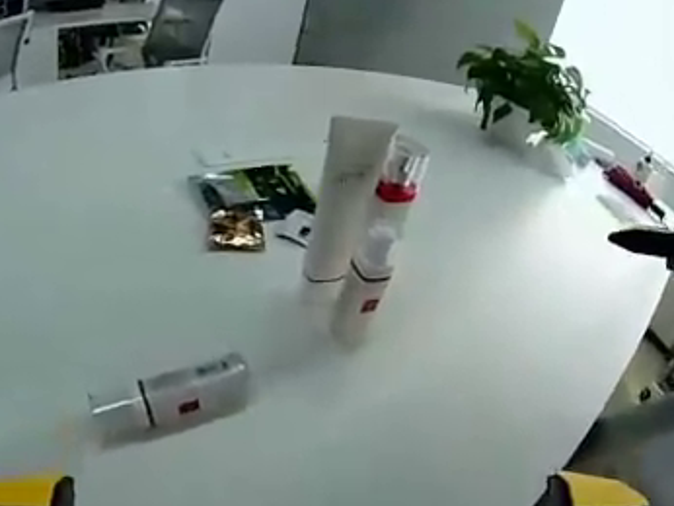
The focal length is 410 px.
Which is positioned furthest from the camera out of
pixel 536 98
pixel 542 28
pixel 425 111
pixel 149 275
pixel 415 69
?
pixel 415 69

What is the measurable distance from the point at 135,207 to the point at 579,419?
22.27 inches

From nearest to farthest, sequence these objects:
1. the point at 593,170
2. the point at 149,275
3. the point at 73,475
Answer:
the point at 73,475 < the point at 149,275 < the point at 593,170

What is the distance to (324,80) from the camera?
111.9 centimetres

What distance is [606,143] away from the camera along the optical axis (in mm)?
2008

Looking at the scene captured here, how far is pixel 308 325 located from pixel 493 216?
438 millimetres

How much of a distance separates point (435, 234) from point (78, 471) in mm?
505

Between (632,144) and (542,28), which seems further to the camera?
(542,28)

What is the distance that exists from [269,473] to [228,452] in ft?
0.109

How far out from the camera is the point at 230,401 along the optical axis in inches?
11.57

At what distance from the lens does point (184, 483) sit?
0.232 m

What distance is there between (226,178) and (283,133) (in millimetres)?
220

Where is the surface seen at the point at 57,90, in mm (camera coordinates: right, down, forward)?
(-637, -400, 742)

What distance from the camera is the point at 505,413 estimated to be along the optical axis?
347 millimetres

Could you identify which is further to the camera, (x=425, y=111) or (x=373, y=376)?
(x=425, y=111)

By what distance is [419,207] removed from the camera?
61.7cm

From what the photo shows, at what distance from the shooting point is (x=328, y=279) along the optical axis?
38.1 cm

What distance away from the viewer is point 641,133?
1.865 m

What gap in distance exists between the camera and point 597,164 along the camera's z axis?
1428 millimetres

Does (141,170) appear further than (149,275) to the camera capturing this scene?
Yes

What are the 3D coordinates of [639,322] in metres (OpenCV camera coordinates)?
(0.515, 0.100, 0.550)

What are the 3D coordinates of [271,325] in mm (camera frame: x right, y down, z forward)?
(-59, 66, 366)

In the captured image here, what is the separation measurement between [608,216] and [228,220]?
96.5cm
